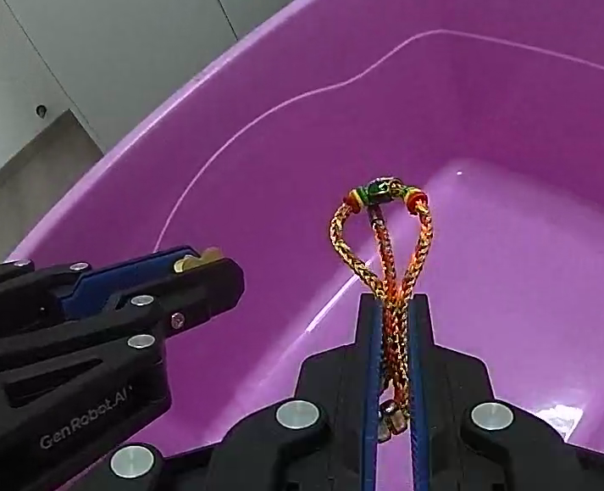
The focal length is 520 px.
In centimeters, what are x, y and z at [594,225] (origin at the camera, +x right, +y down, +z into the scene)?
(20.1, -1.0, 32.0)

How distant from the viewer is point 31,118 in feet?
5.99

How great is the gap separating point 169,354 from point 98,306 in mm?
141

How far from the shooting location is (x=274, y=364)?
35.7 centimetres

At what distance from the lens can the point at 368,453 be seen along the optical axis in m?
0.08

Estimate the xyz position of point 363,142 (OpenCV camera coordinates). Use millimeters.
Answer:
(41, -69, 341)

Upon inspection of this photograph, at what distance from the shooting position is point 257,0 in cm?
145.1

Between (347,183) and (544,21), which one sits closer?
(544,21)

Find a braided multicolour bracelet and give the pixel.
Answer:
(384,243)

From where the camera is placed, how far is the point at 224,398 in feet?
1.14

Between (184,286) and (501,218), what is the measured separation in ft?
0.88

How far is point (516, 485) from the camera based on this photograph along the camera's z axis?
0.06 metres

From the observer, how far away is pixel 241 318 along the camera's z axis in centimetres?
33.4

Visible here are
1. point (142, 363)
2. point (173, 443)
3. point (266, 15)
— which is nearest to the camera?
point (142, 363)

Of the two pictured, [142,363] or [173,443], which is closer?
[142,363]

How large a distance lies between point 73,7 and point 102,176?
122.6 cm

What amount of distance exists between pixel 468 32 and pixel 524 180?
120 mm

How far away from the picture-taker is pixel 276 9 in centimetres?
149.9
